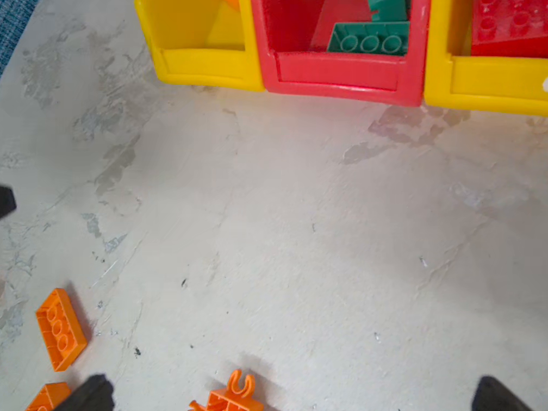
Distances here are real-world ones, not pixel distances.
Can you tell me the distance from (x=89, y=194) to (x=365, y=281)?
30.1cm

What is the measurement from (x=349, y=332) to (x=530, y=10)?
20.6 cm

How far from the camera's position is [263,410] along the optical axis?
251 millimetres

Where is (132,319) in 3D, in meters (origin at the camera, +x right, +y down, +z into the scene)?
(-0.120, 0.091, 0.324)

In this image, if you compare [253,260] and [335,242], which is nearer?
[335,242]

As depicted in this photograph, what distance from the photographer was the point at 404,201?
9.60 inches

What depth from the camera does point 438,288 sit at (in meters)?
0.22

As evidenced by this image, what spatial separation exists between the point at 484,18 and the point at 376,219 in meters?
0.13

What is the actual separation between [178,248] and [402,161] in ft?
0.64

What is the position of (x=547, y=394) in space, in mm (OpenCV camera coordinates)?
(142, 91, 185)

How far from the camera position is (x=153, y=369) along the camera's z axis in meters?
0.30

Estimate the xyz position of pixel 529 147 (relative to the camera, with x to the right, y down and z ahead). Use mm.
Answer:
(157, -33, 217)

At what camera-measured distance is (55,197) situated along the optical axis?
1.380 ft

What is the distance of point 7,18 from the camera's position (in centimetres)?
61.5

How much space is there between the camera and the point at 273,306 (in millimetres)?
267

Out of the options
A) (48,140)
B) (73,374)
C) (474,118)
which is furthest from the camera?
(48,140)

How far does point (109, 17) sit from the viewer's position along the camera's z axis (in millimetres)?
475

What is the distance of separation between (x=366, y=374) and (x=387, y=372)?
0.01 metres

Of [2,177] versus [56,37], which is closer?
[2,177]

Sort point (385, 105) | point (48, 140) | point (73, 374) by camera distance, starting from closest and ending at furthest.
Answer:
1. point (385, 105)
2. point (73, 374)
3. point (48, 140)

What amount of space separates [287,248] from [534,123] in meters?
0.18

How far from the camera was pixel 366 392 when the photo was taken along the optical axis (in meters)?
0.23

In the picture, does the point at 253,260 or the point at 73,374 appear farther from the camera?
the point at 73,374
